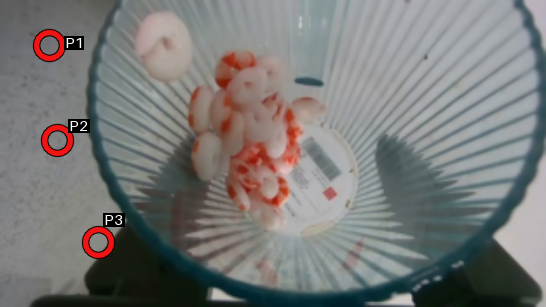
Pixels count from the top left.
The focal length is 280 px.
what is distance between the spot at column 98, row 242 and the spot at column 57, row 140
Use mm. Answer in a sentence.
They're about 313 millimetres apart.
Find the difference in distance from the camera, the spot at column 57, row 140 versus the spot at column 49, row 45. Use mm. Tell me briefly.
61 millimetres more distance.
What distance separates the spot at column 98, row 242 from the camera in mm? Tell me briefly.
Maybe 498 millimetres.
